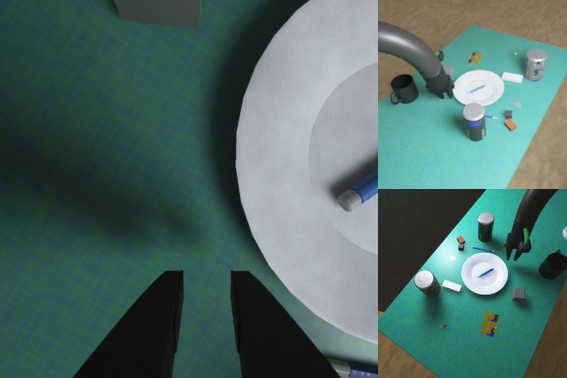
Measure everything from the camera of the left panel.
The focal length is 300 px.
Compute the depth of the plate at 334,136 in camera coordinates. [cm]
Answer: 16.2 centimetres
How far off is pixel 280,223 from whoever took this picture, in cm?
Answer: 15.1 centimetres
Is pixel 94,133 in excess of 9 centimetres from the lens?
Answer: Yes
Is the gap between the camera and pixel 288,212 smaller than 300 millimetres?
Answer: Yes
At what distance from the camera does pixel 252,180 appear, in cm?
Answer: 14.8 centimetres
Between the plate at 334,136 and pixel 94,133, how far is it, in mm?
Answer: 131 millimetres
